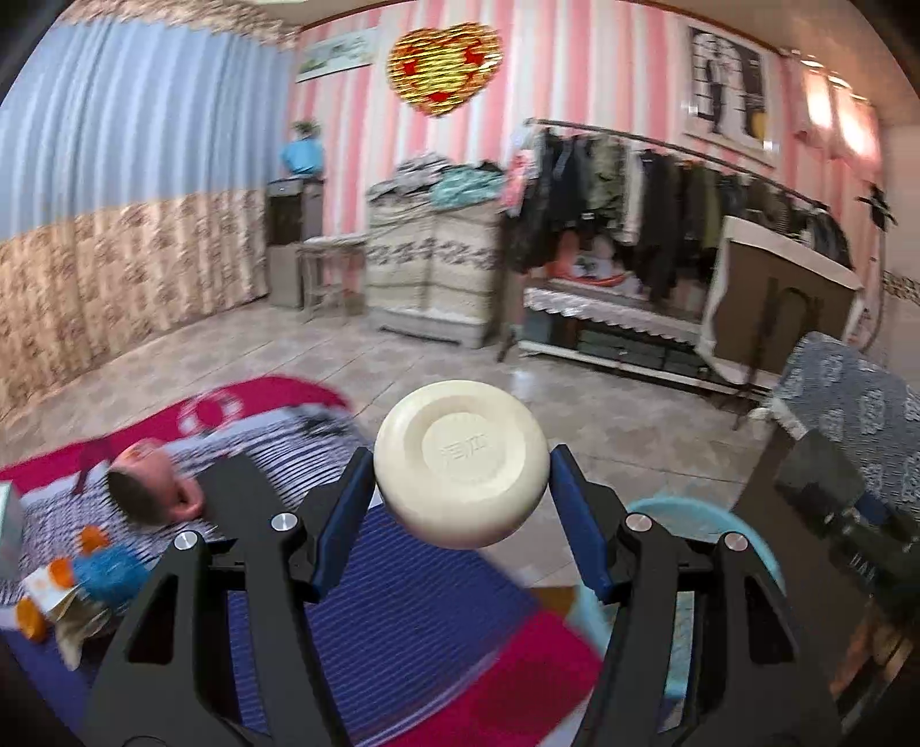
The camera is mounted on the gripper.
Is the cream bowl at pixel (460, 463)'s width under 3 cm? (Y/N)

N

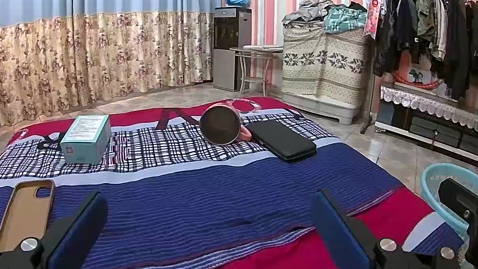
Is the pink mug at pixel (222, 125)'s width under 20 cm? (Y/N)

Y

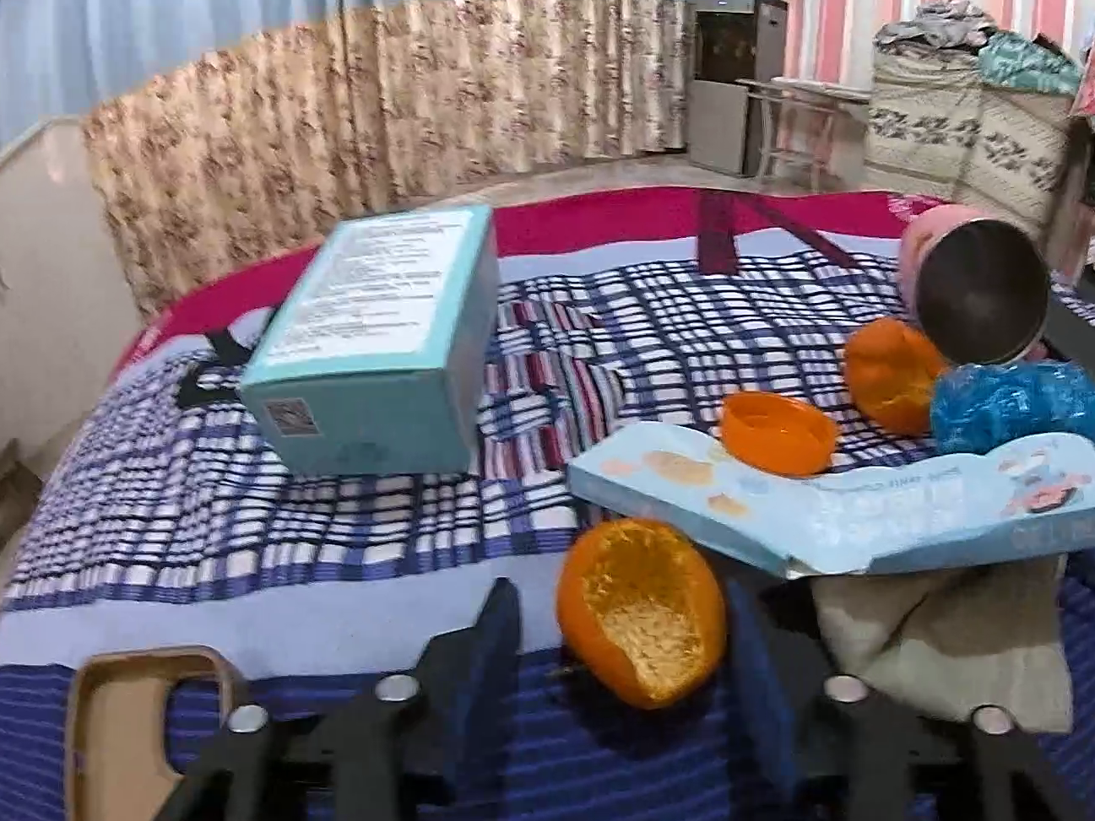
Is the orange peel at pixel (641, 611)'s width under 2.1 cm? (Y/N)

N

